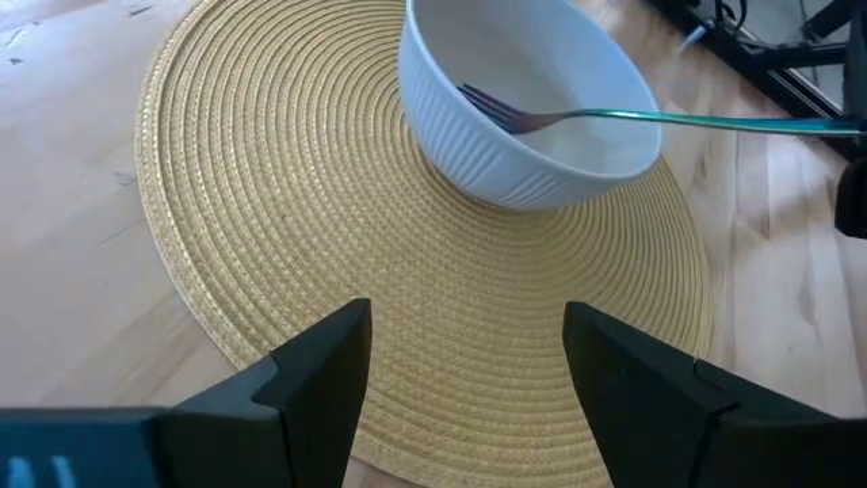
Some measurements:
Relative to the gripper, how far over to the left or right is the round woven yellow placemat at (313, 204), in millimeters? Left: 70 millimetres
Tell me the horizontal and vertical moves to align the end effector with the fork at (539, 119). Report lengths in millimeters. Right: 56 millimetres / up: 37 millimetres
how should the end effector move to reach the white ribbed bowl at (501, 166), relative to itself
Report lengths in millimeters. Right: 18 millimetres / up: 24 millimetres / forward: 96 millimetres
In the wrist image, what vertical offset does the round woven yellow placemat at (313, 204) have from the end effector's pointing axis, in millimeters? Up: 4 millimetres
